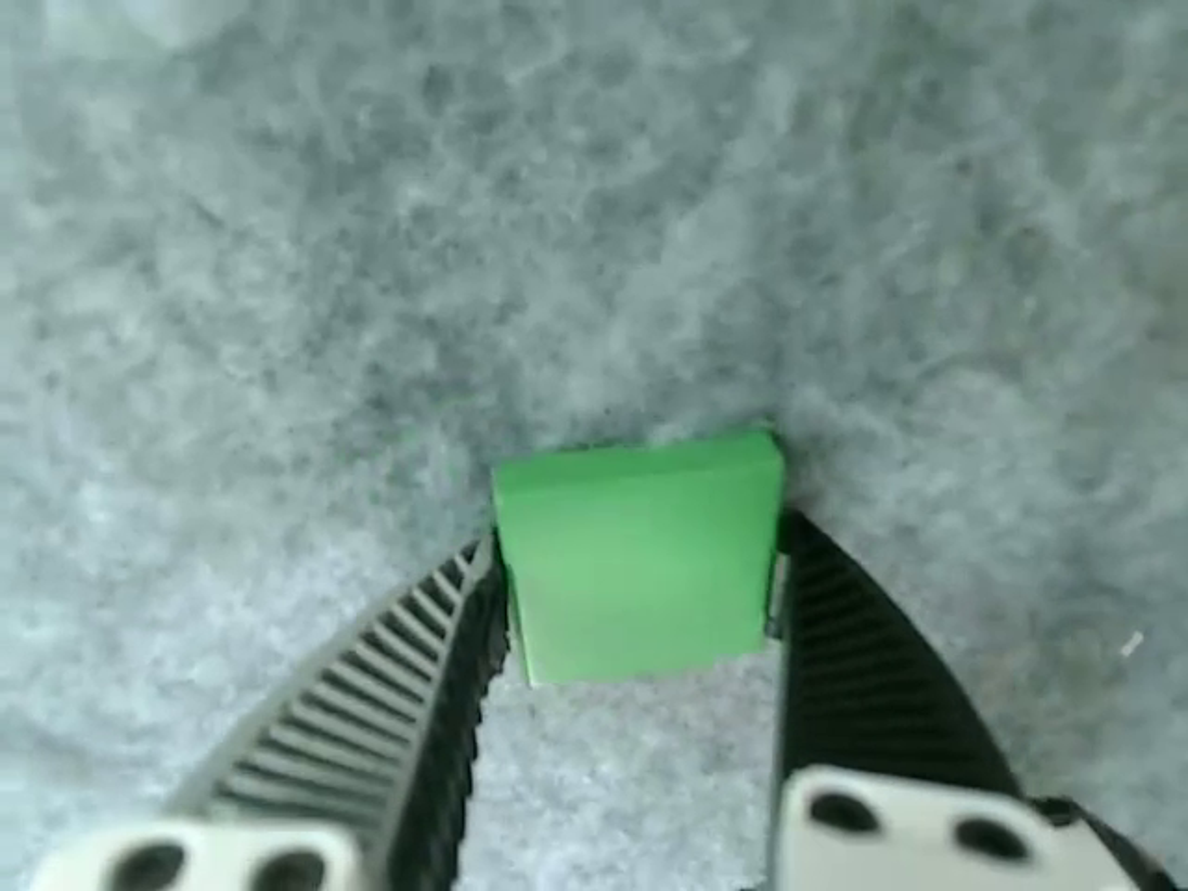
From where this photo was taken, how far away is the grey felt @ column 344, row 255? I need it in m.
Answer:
0.091m
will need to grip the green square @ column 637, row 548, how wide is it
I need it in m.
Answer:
0.035m
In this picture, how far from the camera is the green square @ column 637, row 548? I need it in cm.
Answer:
11.0cm
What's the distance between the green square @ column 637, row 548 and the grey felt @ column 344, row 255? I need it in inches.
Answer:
2.0in
